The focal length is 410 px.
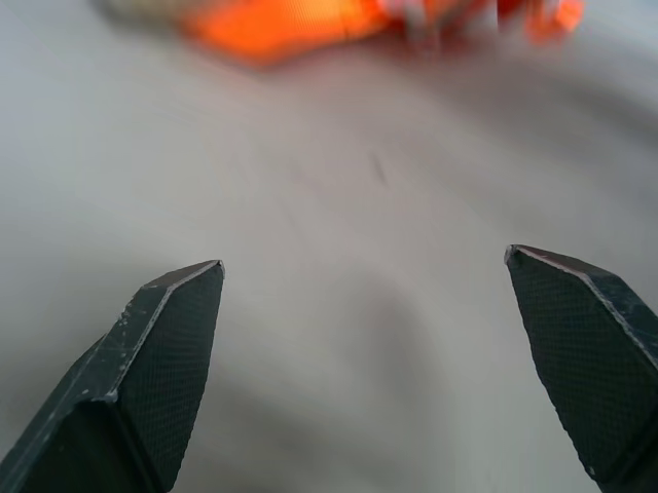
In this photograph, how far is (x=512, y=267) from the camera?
0.331ft

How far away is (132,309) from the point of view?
68mm

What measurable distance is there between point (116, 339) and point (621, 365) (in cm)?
7.9

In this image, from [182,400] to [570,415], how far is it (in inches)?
2.88

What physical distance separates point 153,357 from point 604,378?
2.92 inches

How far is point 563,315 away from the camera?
78 mm

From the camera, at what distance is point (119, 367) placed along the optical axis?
5.9cm

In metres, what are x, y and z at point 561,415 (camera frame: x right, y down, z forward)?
(0.046, 0.033, 0.080)

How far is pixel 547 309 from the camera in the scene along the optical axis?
0.084 metres

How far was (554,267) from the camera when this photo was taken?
0.081 m

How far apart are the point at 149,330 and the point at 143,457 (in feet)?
0.064

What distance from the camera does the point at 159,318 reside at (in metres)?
0.067

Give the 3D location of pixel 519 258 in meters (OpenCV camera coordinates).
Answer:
(0.046, 0.003, 0.097)

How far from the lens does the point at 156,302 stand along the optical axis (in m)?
0.069

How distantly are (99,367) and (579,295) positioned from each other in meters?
0.081

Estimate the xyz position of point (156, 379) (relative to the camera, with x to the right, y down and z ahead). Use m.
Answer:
(-0.028, 0.022, 0.066)

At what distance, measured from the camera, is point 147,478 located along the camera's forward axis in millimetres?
64

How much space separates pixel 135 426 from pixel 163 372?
0.033 feet
